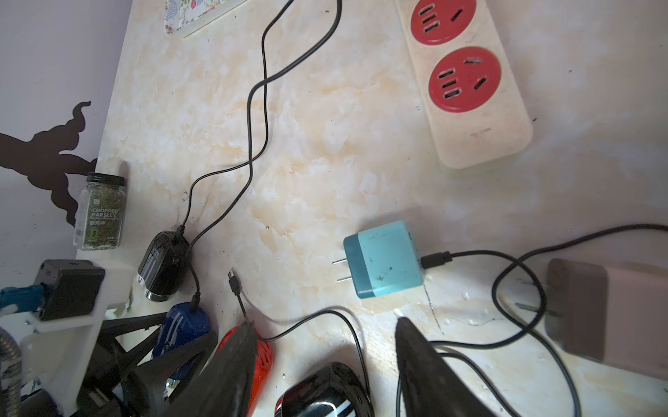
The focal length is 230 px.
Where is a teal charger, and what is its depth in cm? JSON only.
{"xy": [381, 254], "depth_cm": 15.7}
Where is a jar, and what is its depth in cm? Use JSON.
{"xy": [101, 209], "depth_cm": 34.7}
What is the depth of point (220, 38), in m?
0.303
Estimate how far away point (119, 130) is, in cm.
40.9
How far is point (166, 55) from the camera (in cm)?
36.1
